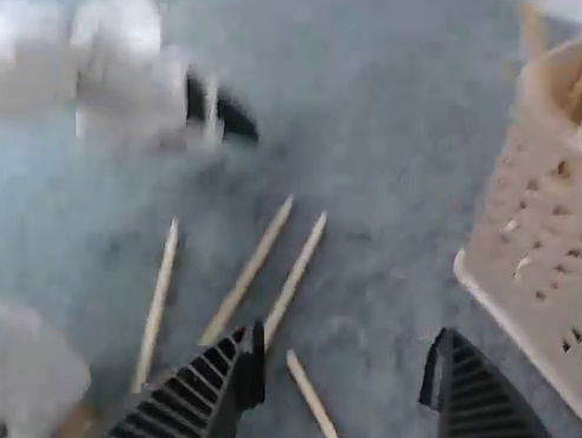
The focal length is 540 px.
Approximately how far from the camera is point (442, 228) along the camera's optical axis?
369 millimetres

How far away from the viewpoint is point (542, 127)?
0.234m

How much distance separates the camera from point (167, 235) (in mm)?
382

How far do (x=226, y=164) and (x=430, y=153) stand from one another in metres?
0.154

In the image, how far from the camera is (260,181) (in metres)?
0.396

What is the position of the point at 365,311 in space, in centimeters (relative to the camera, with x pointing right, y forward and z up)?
(4.7, 34.0, -5.9)

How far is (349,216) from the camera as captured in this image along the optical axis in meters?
0.375

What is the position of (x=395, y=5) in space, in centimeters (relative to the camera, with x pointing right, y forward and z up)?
(9.8, 50.9, 20.0)

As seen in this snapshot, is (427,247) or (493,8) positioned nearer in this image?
(427,247)

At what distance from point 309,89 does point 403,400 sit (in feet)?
0.833

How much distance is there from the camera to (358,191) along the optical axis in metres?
0.386

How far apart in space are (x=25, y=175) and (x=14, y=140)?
0.126ft

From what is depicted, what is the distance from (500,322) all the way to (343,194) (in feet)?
0.438

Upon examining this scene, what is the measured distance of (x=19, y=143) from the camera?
0.436 m

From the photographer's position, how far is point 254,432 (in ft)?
1.021

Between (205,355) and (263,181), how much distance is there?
0.290m

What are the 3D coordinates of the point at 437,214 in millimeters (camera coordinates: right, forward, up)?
(102, 375, 3)

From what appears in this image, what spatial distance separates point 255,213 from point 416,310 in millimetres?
129

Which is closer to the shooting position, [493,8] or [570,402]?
[570,402]

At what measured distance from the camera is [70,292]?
36.6cm
